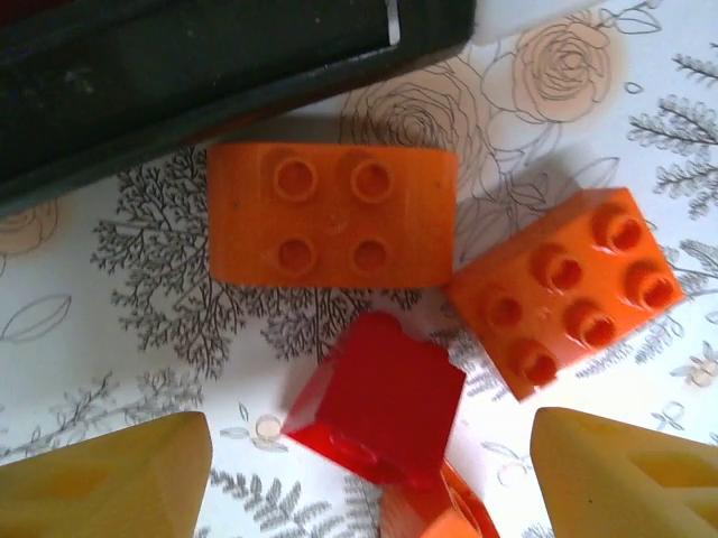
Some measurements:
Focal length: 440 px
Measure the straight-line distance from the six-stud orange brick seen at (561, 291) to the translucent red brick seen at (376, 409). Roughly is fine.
51 millimetres
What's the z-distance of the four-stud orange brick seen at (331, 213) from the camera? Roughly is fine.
96 millimetres
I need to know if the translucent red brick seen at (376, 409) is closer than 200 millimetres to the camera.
yes
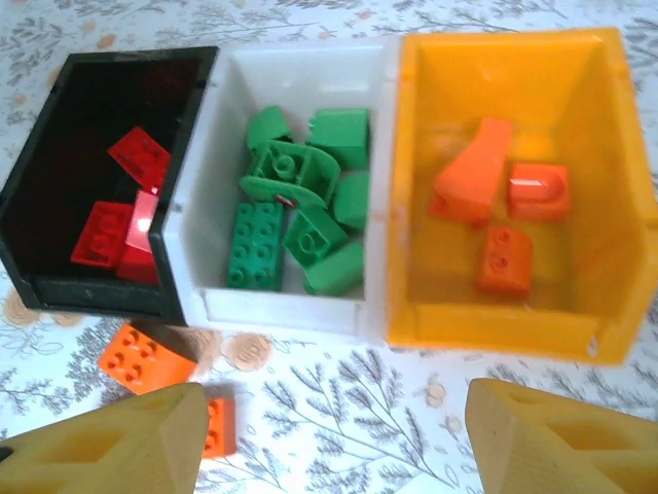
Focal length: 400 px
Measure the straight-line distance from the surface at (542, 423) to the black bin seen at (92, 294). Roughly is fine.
266 millimetres
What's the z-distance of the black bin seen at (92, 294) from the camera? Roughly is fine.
254 millimetres
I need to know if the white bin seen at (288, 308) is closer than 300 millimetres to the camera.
yes
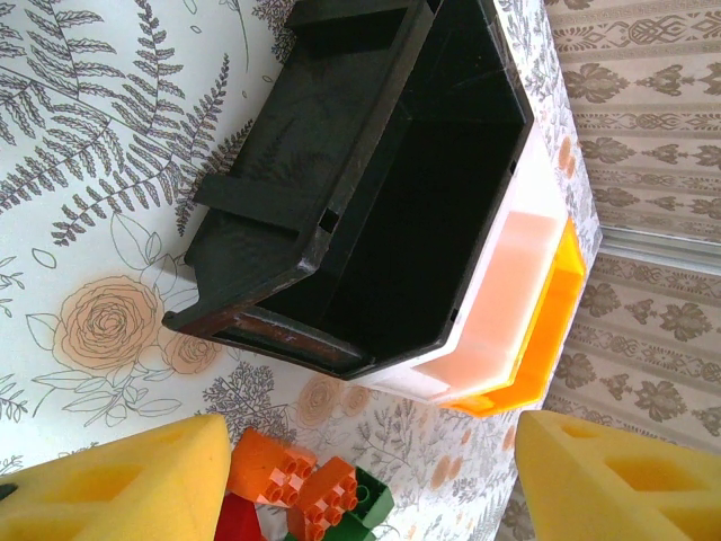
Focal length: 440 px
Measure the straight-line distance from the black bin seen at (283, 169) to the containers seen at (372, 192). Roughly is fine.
109 millimetres
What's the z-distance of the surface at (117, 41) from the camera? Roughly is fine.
153 millimetres
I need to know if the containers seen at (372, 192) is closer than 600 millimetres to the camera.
yes
